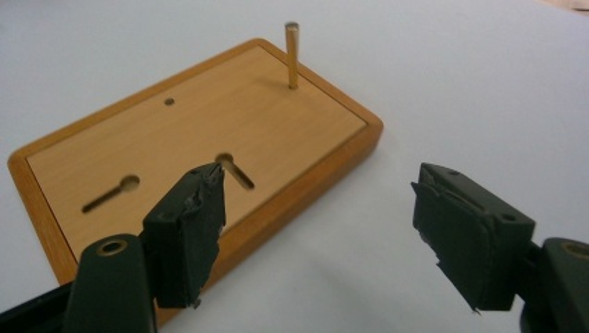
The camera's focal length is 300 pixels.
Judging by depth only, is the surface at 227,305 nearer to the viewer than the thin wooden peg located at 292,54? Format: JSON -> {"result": true}
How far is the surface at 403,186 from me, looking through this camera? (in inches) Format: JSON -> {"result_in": 7}
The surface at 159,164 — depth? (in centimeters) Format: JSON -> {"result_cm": 16}
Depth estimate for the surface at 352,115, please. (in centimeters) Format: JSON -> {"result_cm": 19}
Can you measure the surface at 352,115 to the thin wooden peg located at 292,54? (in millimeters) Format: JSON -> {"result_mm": 56}
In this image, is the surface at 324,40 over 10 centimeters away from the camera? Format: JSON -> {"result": true}
